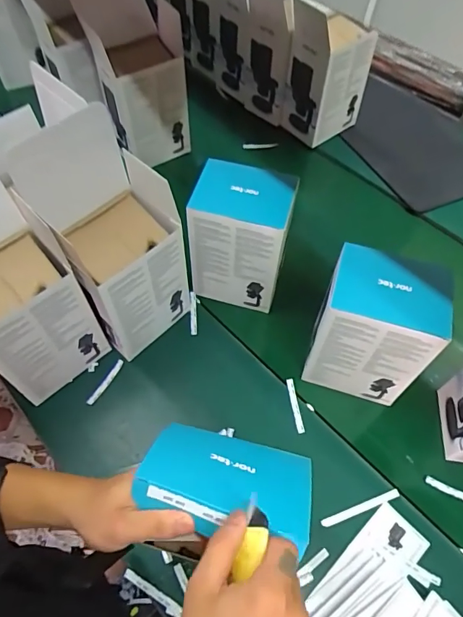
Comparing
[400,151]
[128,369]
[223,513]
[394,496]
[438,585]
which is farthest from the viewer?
[400,151]

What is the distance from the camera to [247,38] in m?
0.999

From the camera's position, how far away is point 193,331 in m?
0.784

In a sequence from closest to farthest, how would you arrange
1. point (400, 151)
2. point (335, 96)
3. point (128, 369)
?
point (128, 369)
point (335, 96)
point (400, 151)

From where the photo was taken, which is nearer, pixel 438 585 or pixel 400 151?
pixel 438 585

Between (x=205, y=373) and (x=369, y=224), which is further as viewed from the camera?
(x=369, y=224)

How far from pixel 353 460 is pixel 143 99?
78.1cm

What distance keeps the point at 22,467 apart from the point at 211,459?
6.81 inches

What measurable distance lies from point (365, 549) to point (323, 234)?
70.4 centimetres

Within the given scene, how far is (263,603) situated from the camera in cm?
27.7

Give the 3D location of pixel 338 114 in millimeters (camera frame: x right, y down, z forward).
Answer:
(257, -468, 1048)

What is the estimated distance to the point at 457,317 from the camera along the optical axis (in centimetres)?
101.4

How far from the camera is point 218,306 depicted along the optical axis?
825 mm

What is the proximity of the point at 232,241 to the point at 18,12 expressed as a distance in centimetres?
78.6

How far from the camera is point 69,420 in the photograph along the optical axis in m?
0.709

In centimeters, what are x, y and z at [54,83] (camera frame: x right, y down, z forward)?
(-22.8, -28.8, 55.2)

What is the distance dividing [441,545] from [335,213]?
0.727 metres

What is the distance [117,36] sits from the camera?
922 mm

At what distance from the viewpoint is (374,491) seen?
65.1cm

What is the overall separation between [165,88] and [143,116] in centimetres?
7.4

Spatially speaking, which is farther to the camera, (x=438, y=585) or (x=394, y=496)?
(x=394, y=496)

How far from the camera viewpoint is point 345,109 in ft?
3.443

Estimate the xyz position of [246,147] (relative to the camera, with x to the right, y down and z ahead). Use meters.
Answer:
(0.037, -0.403, 1.086)
